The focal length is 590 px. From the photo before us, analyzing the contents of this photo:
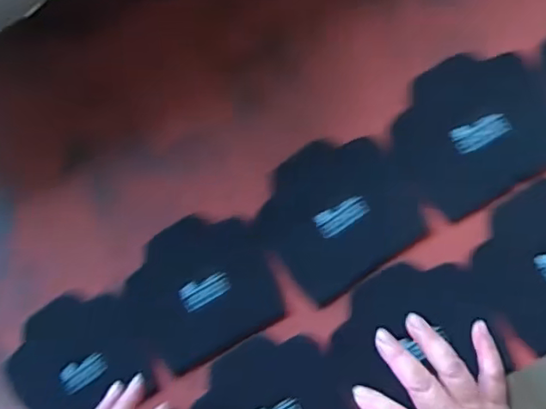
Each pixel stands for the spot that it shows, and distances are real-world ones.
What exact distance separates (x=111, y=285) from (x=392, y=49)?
0.329 meters

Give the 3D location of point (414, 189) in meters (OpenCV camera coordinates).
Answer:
(0.119, -0.013, 0.482)

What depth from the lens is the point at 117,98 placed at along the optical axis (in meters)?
0.583

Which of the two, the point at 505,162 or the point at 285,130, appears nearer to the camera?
the point at 505,162

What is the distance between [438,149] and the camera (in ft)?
1.572

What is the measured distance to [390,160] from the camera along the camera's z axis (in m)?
0.490

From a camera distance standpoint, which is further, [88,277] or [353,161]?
[88,277]

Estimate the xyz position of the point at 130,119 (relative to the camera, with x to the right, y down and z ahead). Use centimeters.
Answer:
(-13.3, -8.1, 57.5)

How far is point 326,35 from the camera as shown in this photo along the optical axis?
522 millimetres

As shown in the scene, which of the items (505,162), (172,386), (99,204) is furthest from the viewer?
(99,204)

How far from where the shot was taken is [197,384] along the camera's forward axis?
519 mm

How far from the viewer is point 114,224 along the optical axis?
0.566m

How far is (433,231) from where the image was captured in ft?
1.550

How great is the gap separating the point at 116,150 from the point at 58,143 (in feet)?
0.230

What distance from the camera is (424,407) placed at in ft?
1.247

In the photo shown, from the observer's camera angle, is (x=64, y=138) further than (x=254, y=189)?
Yes

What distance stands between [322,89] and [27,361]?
37.9cm

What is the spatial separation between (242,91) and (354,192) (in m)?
0.141

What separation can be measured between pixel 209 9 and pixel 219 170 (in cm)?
15.1

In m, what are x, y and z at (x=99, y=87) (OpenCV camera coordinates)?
(-0.168, -0.115, 0.598)

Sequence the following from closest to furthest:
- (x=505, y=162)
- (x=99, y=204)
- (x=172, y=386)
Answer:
1. (x=505, y=162)
2. (x=172, y=386)
3. (x=99, y=204)

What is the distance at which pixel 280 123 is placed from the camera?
526 mm

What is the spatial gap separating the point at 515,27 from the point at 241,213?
0.283 metres
